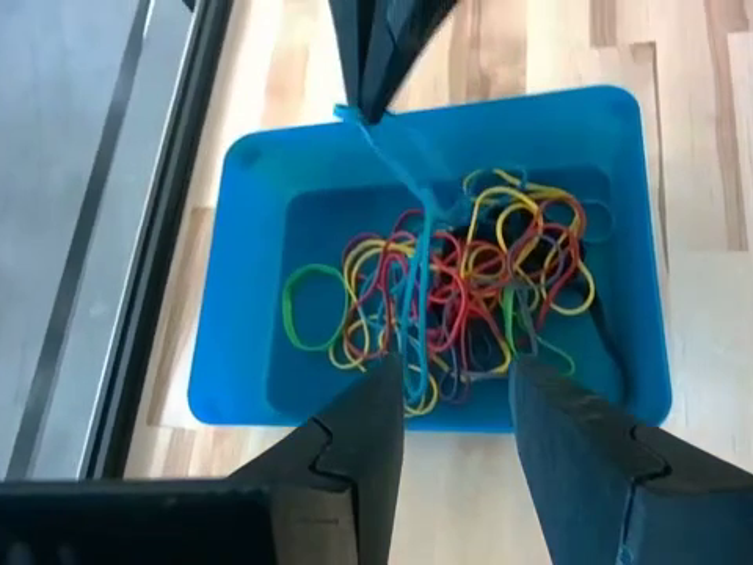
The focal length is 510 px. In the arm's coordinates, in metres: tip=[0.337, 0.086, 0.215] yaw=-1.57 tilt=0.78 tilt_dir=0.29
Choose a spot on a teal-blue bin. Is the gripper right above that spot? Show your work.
Teal-blue bin: pixel (311, 190)
Spot straight below the gripper: (528, 453)
Offset right in the image ≈ -0.146 m
Offset up in the image ≈ 0.194 m
Image right, in the arm's axes = (cos(yaw), sin(yaw)) = (cos(-1.57), sin(-1.57)) = (0.001, -1.000)
Image up, in the arm's axes = (-sin(yaw), cos(yaw)) = (1.000, 0.001)
Move = offset right × image right + offset up × image up = -0.146 × (0.001, -1.000) + 0.194 × (1.000, 0.001) = (0.194, 0.146) m
Target = tip + move = (0.337, 0.086) + (0.194, 0.146) = (0.531, 0.232) m
Distance to move = √(0.194² + 0.146²) = 0.243 m
Lined up (within 0.02 m)? 0.243 ≥ 0.02, so no
